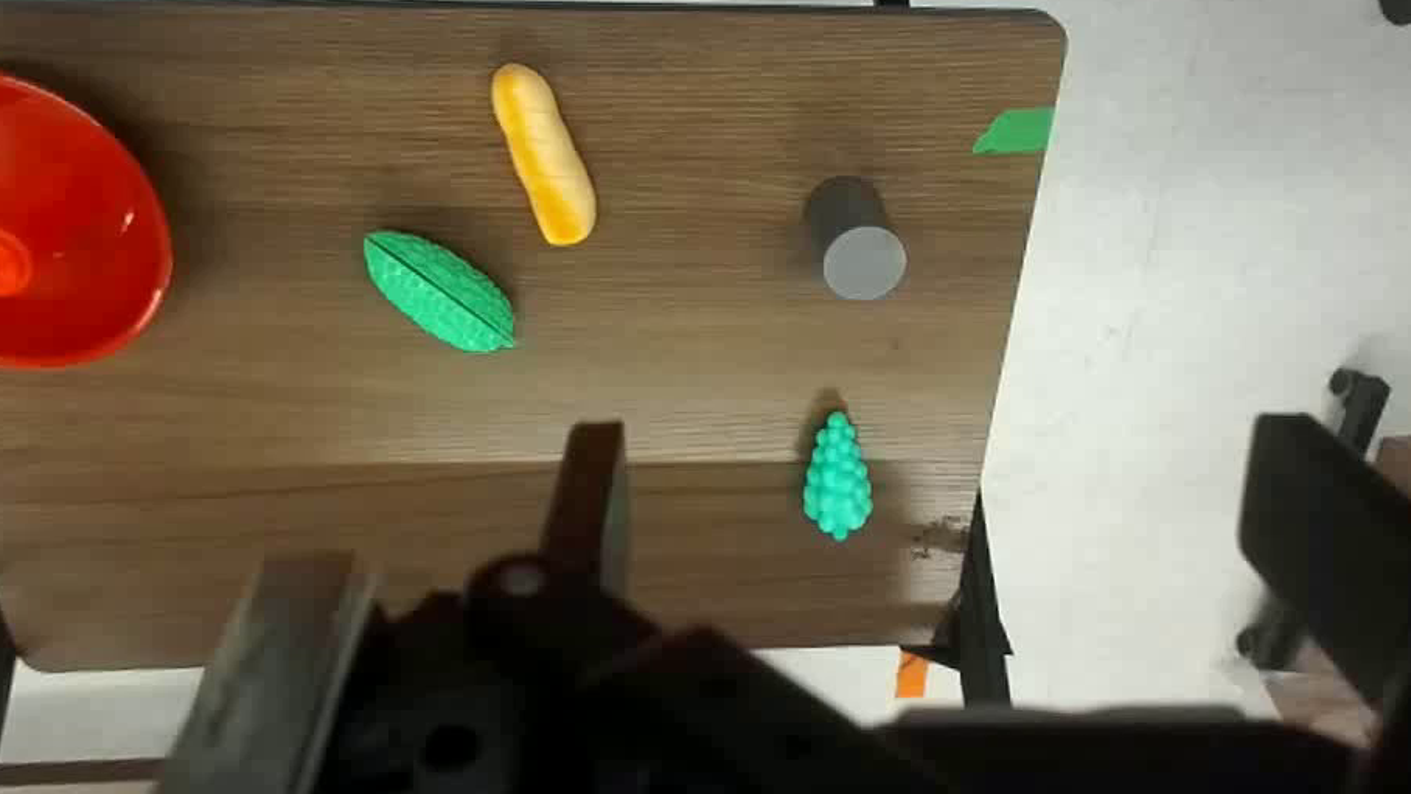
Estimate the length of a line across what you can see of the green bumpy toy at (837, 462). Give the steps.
True span ≈ 8.2 cm
Edges: (837, 412), (837, 541)
Apparent span = 541 - 412 = 129 px
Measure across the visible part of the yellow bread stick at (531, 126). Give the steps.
True span ≈ 9.9 cm
Edges: (506, 64), (579, 240)
Apparent span = sqrt((579 - 506)^2 + (240 - 64)^2) = 191 px
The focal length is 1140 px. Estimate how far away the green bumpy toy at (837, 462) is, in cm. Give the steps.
Distance from the camera = focal length * true span / apparent span = 1140 * 8.2 / 129 = 72.5 cm
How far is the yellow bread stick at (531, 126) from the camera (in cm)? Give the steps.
Distance from the camera = focal length * true span / apparent span = 1140 * 9.9 / 191 = 59.1 cm
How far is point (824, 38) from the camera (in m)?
0.58
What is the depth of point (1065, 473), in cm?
160.0
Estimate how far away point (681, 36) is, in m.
0.58
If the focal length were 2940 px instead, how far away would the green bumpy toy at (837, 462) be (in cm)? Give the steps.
Distance from the camera = focal length * true span / apparent span = 2940 * 8.2 / 129 = 186.9 cm
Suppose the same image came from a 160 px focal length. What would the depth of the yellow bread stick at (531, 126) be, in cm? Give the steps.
Distance from the camera = focal length * true span / apparent span = 160 * 9.9 / 191 = 8.3 cm
